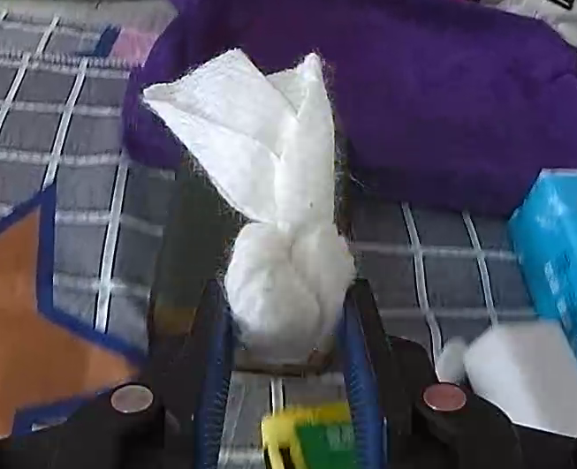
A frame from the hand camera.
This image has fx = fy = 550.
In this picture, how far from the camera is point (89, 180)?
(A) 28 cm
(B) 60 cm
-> (A) 28 cm
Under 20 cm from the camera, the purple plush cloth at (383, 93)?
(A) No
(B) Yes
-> (A) No
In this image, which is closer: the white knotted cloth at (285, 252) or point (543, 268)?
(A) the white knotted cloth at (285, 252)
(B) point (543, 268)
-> (A) the white knotted cloth at (285, 252)
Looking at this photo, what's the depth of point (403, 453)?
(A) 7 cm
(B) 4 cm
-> (A) 7 cm
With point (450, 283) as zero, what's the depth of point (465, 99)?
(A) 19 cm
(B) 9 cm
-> (B) 9 cm
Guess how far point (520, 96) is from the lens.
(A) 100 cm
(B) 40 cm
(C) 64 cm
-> (B) 40 cm
